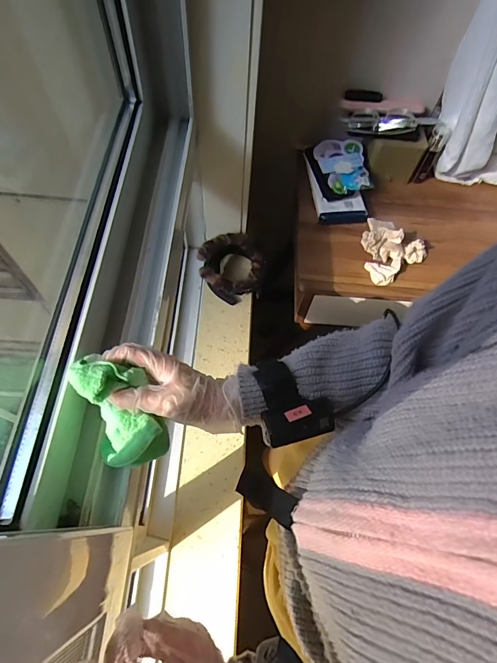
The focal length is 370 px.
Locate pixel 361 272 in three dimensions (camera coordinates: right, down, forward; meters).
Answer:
(0.247, -0.129, 0.816)

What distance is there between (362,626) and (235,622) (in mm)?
541

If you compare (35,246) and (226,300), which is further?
(35,246)

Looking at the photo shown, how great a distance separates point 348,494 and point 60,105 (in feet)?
2.588

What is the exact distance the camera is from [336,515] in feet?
0.748

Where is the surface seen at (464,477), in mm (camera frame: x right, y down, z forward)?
(105, 71, 182)

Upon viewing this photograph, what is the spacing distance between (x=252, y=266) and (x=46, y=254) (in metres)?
0.846

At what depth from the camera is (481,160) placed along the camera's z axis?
856 mm

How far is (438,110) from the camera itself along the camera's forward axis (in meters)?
0.864

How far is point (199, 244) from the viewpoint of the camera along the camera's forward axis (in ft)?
3.117

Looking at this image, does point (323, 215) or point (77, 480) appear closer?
point (77, 480)

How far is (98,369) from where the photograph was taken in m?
0.333

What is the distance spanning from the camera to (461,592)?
6.45 inches

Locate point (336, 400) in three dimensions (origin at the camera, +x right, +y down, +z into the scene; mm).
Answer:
(89, 70, 379)

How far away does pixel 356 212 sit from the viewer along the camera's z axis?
0.864 m

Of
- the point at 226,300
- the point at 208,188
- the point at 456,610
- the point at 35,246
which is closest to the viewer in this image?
the point at 456,610

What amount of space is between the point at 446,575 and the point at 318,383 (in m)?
0.209

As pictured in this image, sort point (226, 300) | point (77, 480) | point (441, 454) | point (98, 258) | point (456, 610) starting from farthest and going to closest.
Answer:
point (226, 300) > point (98, 258) > point (77, 480) > point (441, 454) > point (456, 610)

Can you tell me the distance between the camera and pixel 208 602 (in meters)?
0.637

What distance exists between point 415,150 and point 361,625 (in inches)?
37.50

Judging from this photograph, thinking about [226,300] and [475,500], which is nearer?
[475,500]

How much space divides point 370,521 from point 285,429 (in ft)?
0.454

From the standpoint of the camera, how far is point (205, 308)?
91.3cm
